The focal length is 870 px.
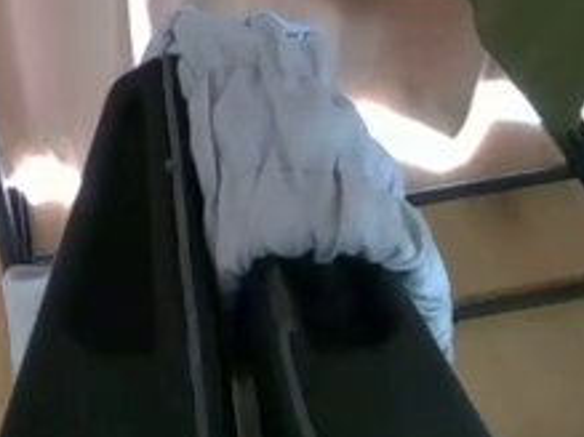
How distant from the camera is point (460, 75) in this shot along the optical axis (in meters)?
1.087

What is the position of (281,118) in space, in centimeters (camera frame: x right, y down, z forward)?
(-0.1, -1.1, 9.6)

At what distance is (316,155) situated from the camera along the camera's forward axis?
94mm

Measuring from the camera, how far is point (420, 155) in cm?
115.7

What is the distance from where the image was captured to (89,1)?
0.831 metres

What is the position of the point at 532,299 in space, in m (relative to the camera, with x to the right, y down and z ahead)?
(0.261, 0.087, 1.057)

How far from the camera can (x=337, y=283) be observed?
8.8cm

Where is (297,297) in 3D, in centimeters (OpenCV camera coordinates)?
(0.0, 0.7, 8.3)

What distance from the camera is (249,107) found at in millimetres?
96

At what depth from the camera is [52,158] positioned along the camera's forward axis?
105.7 cm

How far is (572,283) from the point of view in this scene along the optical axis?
3.513 feet

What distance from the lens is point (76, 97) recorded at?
3.129ft

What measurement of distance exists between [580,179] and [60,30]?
2.202 ft

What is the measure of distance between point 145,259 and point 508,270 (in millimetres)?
1033
